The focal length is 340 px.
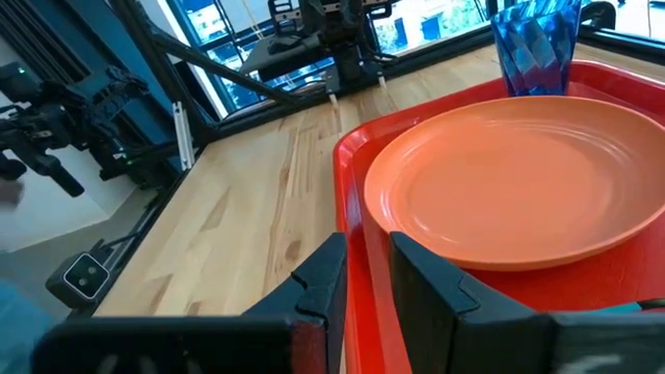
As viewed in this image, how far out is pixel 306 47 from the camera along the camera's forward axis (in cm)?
101.5

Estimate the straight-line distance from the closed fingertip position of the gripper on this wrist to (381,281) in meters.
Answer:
0.19

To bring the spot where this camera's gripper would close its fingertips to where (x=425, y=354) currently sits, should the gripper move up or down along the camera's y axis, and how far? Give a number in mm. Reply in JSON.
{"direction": "down", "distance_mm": 19}

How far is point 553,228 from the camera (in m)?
0.27

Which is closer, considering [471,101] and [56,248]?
[471,101]

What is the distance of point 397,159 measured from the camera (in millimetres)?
384

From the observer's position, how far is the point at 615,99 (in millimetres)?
381

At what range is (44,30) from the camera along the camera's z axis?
7.141 ft

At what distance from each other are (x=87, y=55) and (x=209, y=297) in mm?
2810

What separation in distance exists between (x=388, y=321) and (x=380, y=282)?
0.126 feet

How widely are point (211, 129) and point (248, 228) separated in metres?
0.42

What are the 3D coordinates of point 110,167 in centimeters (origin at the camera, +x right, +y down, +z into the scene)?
(-55.5, -4.8, 81.2)

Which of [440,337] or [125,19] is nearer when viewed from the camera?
[440,337]

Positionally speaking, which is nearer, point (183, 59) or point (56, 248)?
point (183, 59)

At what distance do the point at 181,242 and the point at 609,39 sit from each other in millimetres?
681

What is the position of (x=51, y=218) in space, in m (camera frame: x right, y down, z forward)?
(-2.258, 0.243, 2.617)

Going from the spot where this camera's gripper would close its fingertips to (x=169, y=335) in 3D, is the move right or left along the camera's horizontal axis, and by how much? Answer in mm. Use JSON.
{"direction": "left", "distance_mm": 28}

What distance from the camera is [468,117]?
15.83 inches

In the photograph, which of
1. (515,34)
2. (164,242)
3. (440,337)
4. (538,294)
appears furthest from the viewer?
(164,242)

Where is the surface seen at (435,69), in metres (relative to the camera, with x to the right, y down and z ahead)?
(0.194, -0.237, 0.672)

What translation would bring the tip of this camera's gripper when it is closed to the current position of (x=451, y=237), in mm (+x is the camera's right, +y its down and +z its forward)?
(89, 25, 189)

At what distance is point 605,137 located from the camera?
30.9 cm

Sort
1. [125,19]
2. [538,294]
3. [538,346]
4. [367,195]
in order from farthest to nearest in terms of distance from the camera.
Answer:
[125,19]
[367,195]
[538,294]
[538,346]

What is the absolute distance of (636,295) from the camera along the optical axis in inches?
8.20

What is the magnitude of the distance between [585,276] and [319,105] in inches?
23.33

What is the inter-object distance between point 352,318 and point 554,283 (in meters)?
0.14

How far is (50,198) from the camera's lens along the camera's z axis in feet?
8.34
